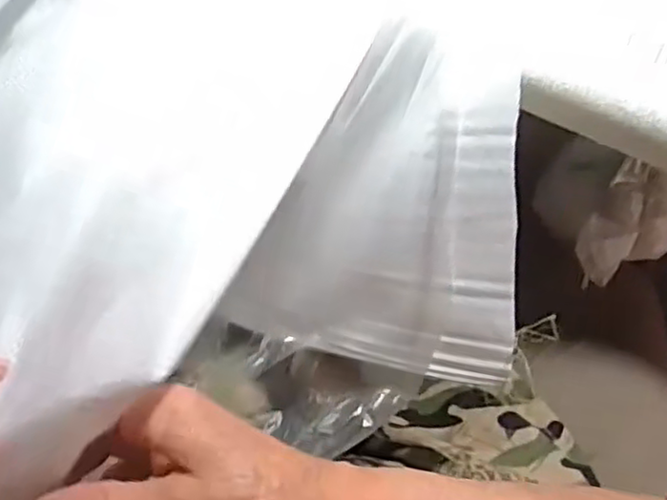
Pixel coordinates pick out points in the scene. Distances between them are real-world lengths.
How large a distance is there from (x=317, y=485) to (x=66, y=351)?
116 mm

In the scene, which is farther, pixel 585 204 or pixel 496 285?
pixel 585 204

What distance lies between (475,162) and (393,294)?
86mm

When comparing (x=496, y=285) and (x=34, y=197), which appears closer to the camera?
(x=34, y=197)

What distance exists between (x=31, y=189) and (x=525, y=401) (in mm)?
362

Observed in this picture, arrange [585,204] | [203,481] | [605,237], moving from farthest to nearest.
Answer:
[585,204]
[605,237]
[203,481]

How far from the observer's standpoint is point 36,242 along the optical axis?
29.2 centimetres

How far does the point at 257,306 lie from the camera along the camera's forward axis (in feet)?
1.403

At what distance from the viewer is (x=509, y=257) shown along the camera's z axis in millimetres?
329

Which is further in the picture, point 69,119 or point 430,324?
point 430,324

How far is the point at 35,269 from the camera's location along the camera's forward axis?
0.953 feet

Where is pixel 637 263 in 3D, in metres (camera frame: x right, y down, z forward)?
(0.231, 0.010, 0.526)

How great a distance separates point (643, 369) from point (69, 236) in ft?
1.330

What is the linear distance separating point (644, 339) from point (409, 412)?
0.181 m

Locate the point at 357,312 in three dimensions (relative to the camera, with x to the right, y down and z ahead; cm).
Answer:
(1.3, 3.5, 38.2)

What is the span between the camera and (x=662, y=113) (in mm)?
335

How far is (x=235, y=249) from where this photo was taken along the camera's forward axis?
253 millimetres

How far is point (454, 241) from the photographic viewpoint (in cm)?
34.0

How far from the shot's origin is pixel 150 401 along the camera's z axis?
10.51 inches

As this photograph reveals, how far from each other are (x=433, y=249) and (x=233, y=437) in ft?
0.462

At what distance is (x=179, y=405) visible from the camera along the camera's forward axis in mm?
266

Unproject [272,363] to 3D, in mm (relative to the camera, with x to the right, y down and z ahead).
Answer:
(-36, 65, 394)

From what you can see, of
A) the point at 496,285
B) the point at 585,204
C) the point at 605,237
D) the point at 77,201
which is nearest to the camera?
the point at 77,201
